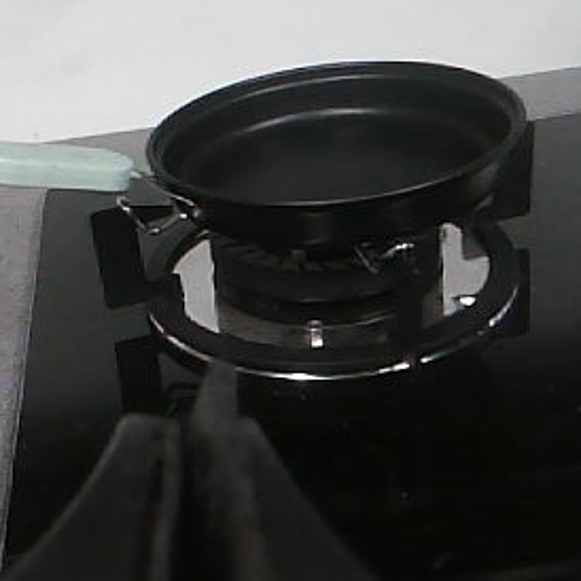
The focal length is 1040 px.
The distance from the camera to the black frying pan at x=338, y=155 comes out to 0.51 m.
